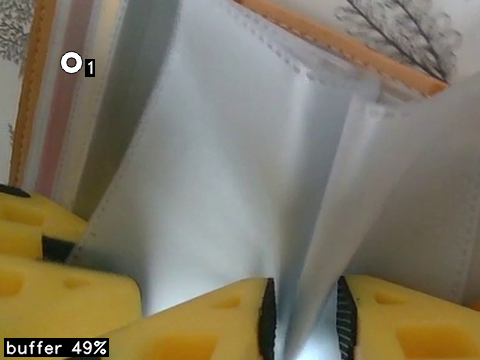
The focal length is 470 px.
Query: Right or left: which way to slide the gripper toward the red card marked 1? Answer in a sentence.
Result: Relative to the end effector, the red card marked 1 falls on the left.
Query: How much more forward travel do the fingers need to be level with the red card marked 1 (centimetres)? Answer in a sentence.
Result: The red card marked 1 lies ahead of the gripper tips, along the gripper axis, by 4.2 cm.
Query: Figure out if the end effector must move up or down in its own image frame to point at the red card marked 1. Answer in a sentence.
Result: Going by the hand-eye camera, the hand must shift toward the red card marked 1 up.
